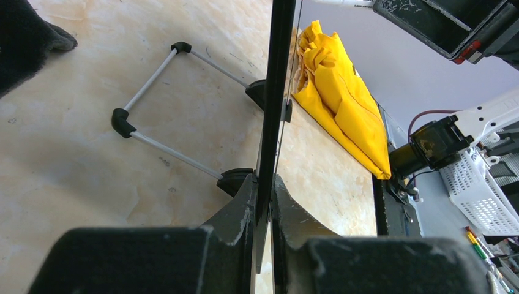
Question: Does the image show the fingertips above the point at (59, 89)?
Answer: No.

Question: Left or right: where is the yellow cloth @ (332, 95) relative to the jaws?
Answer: Right.

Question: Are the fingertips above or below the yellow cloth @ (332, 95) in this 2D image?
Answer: Below.

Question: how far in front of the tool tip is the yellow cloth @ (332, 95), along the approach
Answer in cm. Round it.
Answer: 27 centimetres.

